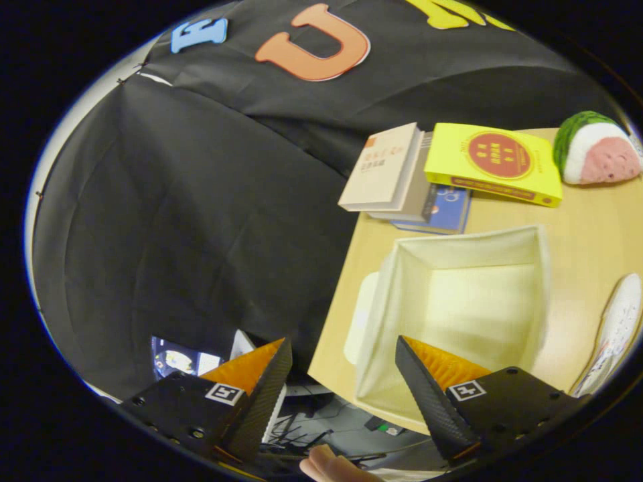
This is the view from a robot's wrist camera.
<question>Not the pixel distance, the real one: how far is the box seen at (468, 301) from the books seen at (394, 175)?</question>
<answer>approx 31.4 cm</answer>
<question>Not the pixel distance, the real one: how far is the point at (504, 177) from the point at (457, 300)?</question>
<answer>approx 26.8 cm</answer>
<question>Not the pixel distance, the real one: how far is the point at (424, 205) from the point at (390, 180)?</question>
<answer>approx 8.9 cm</answer>
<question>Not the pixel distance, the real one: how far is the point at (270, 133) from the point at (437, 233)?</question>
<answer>approx 73.3 cm</answer>
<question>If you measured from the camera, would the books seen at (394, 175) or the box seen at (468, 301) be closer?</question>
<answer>The box is closest.</answer>
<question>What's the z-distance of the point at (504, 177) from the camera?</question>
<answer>About 25.8 cm from the camera.</answer>
